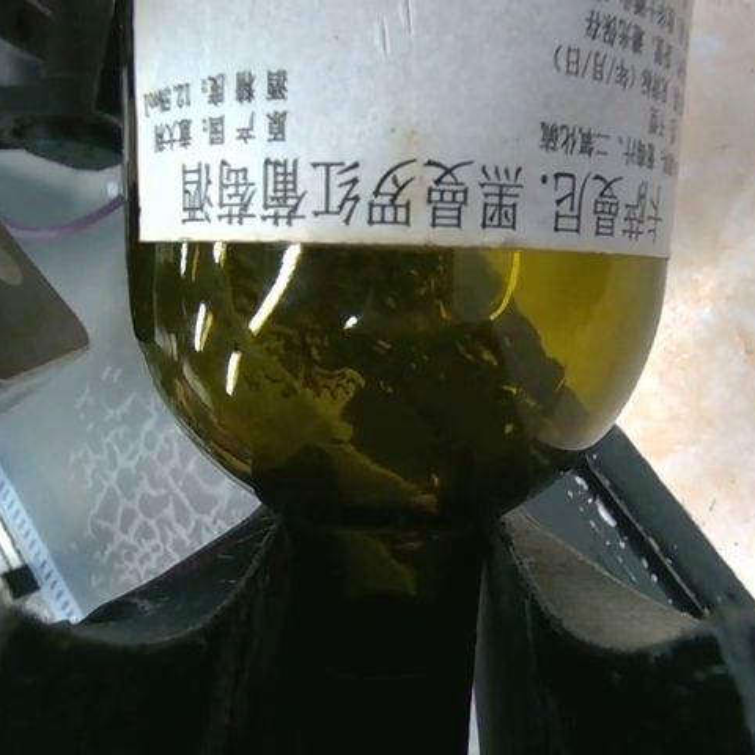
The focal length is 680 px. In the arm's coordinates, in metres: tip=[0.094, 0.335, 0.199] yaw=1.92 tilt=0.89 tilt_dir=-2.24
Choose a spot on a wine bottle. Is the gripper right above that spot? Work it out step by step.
Wine bottle: at (401, 158)
Spot straight below the gripper: (628, 378)
Gap right in the picture: about 0.030 m, ignoring height (the point only appears left of the landing spot because of the viewpoint)
Gap up in the picture: about 0.057 m
Picture right, in the arm's axes = (cos(yaw), sin(yaw)) = (cos(1.92), sin(1.92)) = (-0.342, 0.940)
Picture up, in the arm's axes = (-sin(yaw), cos(yaw)) = (-0.940, -0.342)
Move = gap right * picture right + gap up * picture up = 0.030 * (-0.342, 0.940) + 0.057 * (-0.940, -0.342) = (-0.064, 0.009) m
Target = tip + move = (0.094, 0.335) + (-0.064, 0.009) = (0.030, 0.344) m
Length of the move = sqrt((-0.064)^2 + 0.009^2) = 0.065 m
Lined up (within 0.02 m)? 0.065 >= 0.02, so no
